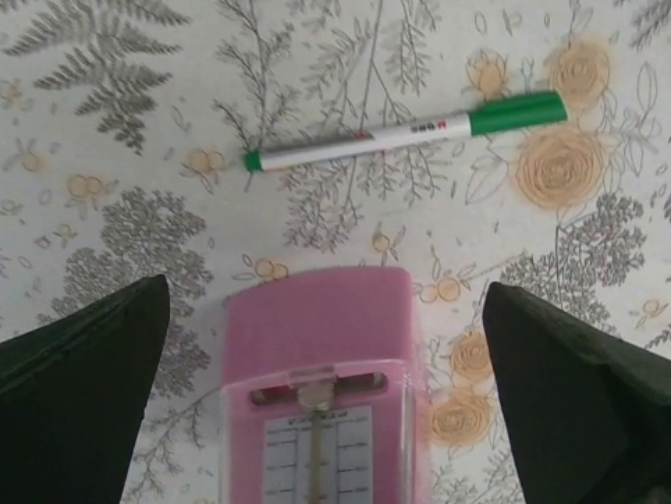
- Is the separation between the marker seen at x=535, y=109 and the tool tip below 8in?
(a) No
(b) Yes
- b
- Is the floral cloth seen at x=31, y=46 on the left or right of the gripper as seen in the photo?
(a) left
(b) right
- a
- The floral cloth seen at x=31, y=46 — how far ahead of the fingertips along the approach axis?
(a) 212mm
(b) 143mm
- b
